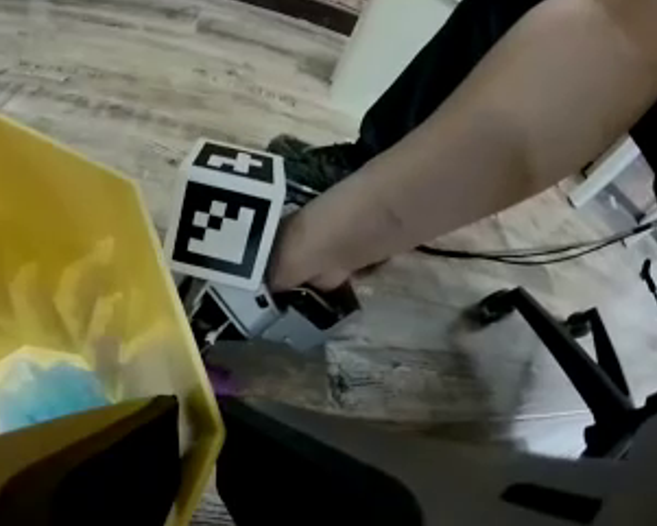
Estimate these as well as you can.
| camera depth of the surface at x=295, y=238 | 23 cm |
| camera depth of the surface at x=404, y=417 | 48 cm |
| camera depth of the surface at x=147, y=409 | 8 cm |
